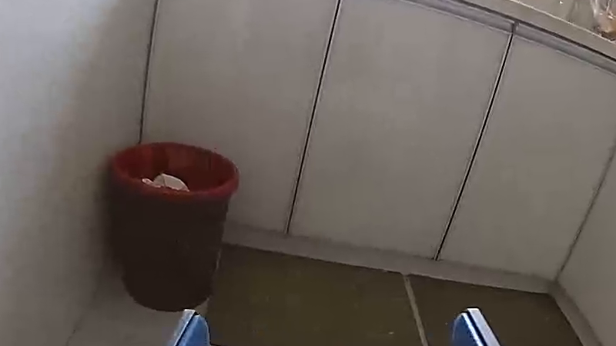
Question: If you cut the photo in half but wanted to keep the red-rimmed dark bin at pixel <165, 231>, which half would you throw away, right or left?
Answer: Right.

Question: If the red-rimmed dark bin at pixel <165, 231> were nudged away from the picture's centre line, which way would it travel, left or right?
Answer: Left.

